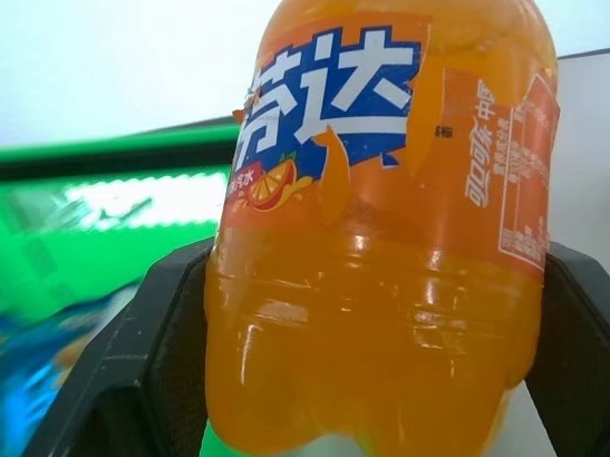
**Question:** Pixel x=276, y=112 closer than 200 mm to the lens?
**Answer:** Yes.

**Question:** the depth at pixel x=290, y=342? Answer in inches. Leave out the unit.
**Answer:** 2.5

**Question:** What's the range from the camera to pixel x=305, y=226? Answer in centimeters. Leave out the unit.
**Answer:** 6.5

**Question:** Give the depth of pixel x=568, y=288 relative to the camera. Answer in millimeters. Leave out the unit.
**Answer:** 69

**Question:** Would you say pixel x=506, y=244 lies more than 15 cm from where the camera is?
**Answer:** No.

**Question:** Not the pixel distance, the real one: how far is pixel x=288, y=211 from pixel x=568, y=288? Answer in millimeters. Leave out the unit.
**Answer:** 47

